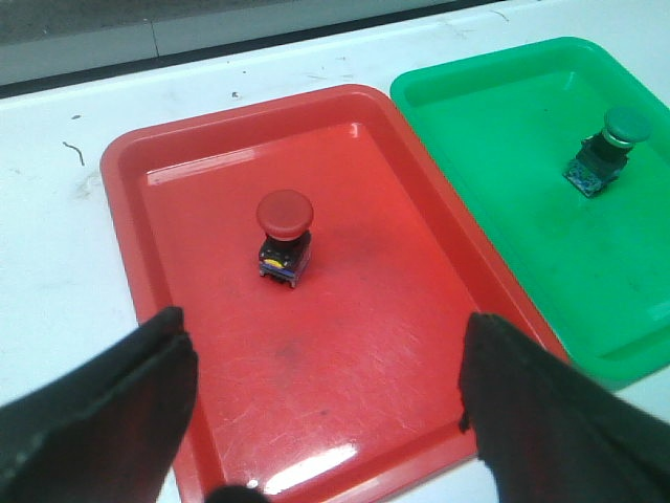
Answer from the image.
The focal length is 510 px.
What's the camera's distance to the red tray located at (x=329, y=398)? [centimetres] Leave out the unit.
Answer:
34.7
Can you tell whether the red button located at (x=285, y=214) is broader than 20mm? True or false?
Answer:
True
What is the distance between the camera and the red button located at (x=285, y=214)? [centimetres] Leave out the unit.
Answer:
34.0
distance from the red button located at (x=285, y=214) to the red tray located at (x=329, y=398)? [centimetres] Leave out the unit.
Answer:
12.8
